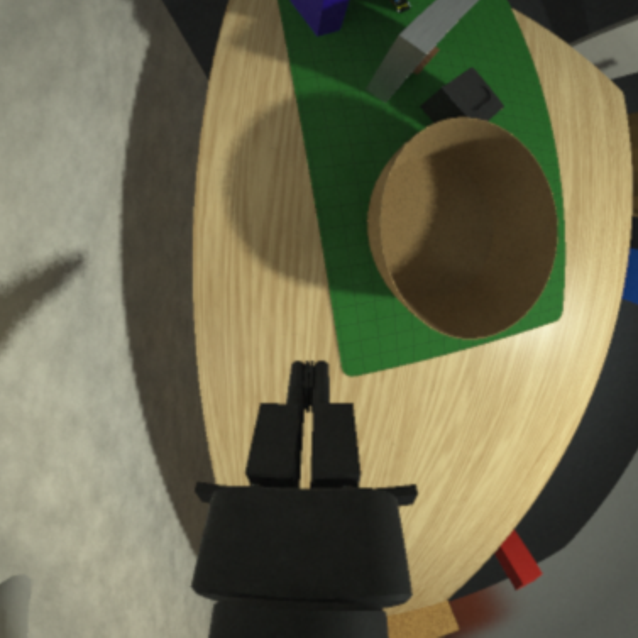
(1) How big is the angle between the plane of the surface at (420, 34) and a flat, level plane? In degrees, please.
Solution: 0
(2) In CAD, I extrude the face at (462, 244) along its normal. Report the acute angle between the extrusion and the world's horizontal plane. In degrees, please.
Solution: 90
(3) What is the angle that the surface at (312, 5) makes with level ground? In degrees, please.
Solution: 90
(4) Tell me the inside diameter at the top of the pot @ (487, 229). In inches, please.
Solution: 8.7
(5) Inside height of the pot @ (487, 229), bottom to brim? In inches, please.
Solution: 4.2
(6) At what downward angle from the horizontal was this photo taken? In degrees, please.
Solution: 72
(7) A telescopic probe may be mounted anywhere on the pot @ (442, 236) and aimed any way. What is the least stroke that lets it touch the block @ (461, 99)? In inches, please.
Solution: 0.4
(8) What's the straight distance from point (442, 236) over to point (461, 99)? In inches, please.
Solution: 6.9
